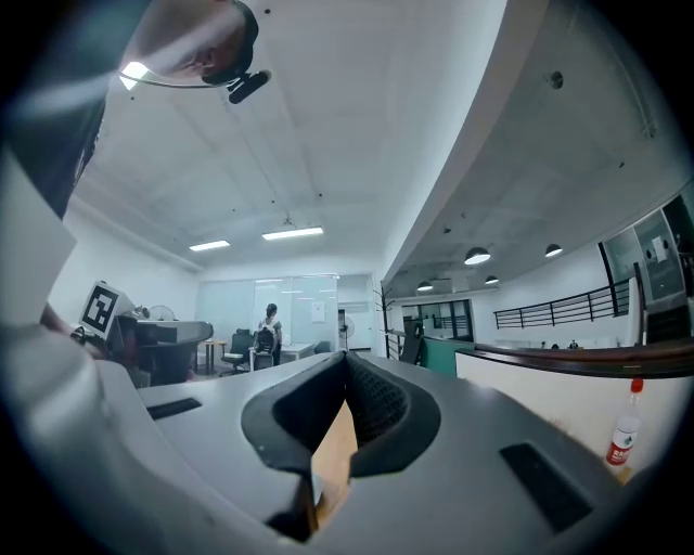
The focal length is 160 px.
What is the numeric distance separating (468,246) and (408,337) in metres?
4.176

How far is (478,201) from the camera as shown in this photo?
2.603 m

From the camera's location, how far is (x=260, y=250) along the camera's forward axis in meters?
4.180

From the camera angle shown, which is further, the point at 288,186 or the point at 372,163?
the point at 288,186

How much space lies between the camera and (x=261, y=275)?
3982 millimetres

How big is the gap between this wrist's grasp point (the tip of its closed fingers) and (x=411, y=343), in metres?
1.799

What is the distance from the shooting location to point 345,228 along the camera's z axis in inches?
167.44

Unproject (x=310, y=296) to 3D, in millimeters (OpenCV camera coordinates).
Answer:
(-851, 528, 3841)

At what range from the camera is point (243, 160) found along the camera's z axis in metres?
2.292

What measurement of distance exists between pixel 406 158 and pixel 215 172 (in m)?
3.382

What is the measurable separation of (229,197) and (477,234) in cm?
622.4

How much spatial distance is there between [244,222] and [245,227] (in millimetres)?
166

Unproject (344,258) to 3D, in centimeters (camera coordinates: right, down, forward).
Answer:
(-5.0, -39.1, 400.6)

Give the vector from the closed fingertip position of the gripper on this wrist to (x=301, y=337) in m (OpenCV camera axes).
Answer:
(-1.003, 1.392, 3.429)

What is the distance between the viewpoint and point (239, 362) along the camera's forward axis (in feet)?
9.430

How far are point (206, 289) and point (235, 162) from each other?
145.85 inches

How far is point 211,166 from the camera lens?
2224mm

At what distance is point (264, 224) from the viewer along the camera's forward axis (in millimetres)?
3990

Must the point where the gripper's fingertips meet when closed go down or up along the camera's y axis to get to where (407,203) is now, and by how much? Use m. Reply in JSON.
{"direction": "up", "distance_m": 0.907}

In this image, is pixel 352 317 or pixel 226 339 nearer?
pixel 226 339

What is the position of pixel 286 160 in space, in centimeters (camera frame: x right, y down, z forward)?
(-103.8, -198.4, 244.0)

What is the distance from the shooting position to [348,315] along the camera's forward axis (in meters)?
5.951

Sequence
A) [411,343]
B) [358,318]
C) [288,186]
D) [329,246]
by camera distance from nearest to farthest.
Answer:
[411,343] → [288,186] → [329,246] → [358,318]

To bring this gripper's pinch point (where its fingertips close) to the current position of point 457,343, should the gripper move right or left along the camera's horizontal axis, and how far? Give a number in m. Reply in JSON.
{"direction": "right", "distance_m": 0.758}

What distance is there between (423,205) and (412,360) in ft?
4.828

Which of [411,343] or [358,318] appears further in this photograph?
[358,318]

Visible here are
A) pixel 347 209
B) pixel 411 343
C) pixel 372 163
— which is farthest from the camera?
pixel 347 209
